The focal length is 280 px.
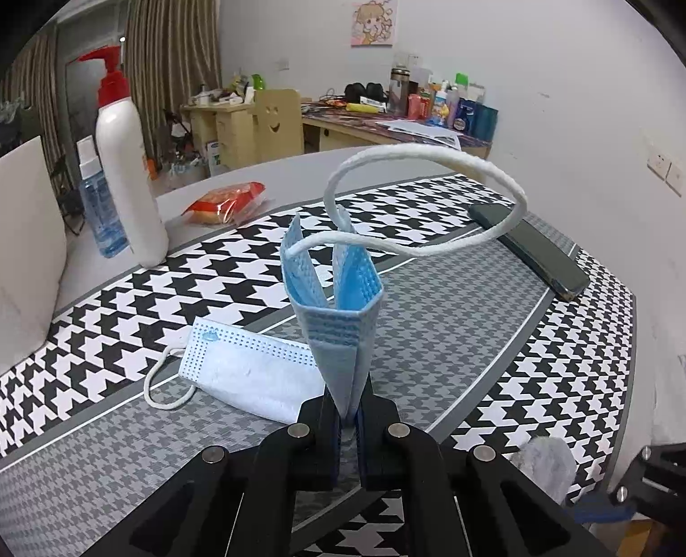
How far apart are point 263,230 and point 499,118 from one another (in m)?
1.06

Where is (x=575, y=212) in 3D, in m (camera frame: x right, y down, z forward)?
(0.842, -0.268, 0.725)

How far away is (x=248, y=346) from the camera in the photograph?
0.421 ft

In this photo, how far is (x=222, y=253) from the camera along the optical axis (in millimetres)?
218

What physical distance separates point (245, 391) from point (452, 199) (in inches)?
13.21

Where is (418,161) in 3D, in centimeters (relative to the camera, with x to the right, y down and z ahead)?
(13.6, -21.6, 45.9)

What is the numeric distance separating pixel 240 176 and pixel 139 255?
0.21m

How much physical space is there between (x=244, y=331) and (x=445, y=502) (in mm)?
117

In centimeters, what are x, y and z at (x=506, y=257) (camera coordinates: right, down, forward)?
(16.6, -2.5, 24.7)

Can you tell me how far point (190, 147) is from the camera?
2263 mm

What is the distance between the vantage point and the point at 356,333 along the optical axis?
6.0cm

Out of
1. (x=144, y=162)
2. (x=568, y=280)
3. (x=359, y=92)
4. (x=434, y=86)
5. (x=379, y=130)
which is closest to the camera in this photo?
(x=144, y=162)

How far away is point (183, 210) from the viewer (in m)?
0.28

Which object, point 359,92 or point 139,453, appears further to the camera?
point 359,92

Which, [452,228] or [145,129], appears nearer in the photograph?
[452,228]

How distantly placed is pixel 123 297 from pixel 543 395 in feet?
1.05

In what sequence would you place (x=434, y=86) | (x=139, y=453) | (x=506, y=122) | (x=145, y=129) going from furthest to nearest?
(x=145, y=129), (x=434, y=86), (x=506, y=122), (x=139, y=453)

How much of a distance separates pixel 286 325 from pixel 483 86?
3.838ft

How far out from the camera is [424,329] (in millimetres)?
171

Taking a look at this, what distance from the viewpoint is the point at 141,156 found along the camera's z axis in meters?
0.15

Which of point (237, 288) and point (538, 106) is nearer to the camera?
point (237, 288)

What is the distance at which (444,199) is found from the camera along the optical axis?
336 mm

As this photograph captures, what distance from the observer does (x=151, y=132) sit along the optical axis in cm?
232.0
